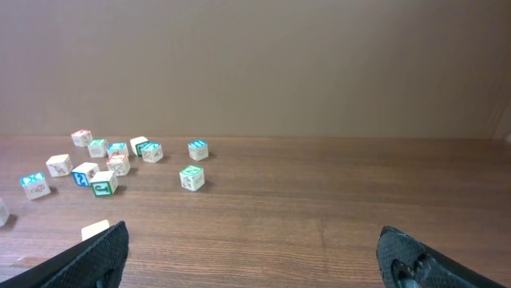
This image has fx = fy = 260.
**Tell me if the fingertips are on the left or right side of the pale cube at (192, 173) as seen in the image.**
right

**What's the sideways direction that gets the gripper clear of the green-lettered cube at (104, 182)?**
right

